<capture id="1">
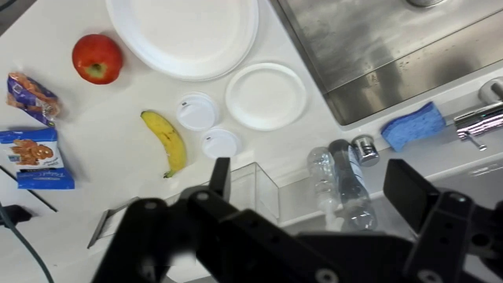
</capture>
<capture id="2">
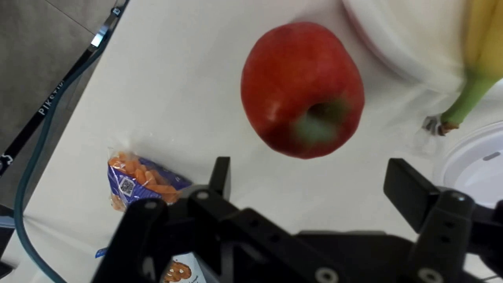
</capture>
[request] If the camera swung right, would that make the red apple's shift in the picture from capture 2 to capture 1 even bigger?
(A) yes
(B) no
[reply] A
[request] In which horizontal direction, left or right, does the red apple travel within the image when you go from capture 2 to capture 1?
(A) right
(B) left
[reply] B
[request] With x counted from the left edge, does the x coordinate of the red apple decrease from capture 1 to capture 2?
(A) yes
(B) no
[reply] B
